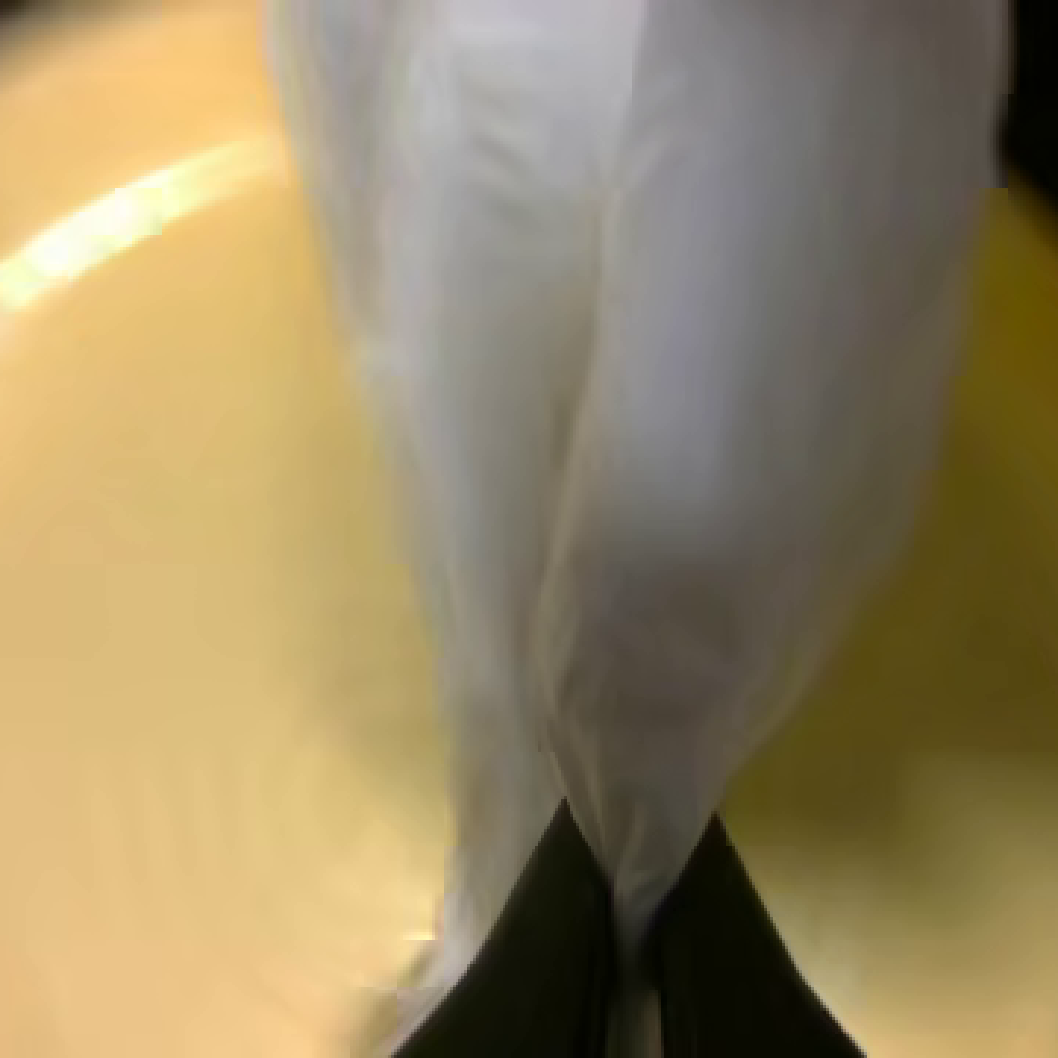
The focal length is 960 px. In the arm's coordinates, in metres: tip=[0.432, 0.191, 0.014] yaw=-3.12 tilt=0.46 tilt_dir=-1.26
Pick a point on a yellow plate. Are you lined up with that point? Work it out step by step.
Yellow plate: at (66, 792)
Where the gripper would land: (643, 820)
Error right in the image ≈ -0.074 m
Error up in the image ≈ 0.001 m
Image right, in the arm's axes = (cos(yaw), sin(yaw)) = (cos(-3.12), sin(-3.12)) = (-1.000, -0.022)
Image up, in the arm's axes = (-sin(yaw), cos(yaw)) = (0.022, -1.000)
Move = error right * image right + error up * image up = -0.074 * (-1.000, -0.022) + 0.001 * (0.022, -1.000) = (0.074, 0.001) m
Target = tip + move = (0.432, 0.191) + (0.074, 0.001) = (0.506, 0.192) m
Distance to move = sqrt(0.074^2 + 0.001^2) = 0.074 m
Lined up (within 0.02 m)? 0.074 >= 0.02, so no
